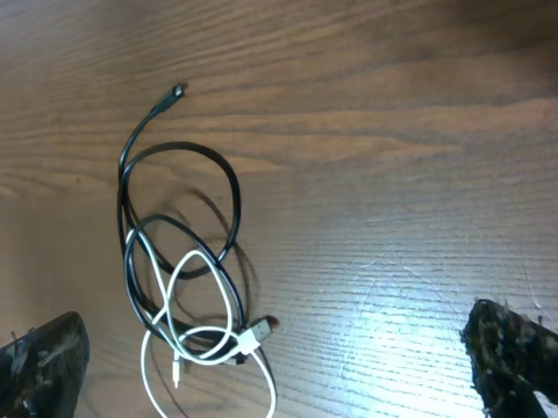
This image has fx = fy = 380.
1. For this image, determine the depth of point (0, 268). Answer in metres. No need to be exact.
About 0.46 metres.
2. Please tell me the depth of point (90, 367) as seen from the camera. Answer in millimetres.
About 386 millimetres.
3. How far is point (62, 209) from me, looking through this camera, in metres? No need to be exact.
About 0.38 metres.
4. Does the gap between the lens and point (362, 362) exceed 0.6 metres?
Nope.
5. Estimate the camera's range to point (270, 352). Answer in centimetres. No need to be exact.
About 27 centimetres.
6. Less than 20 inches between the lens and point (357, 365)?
Yep.
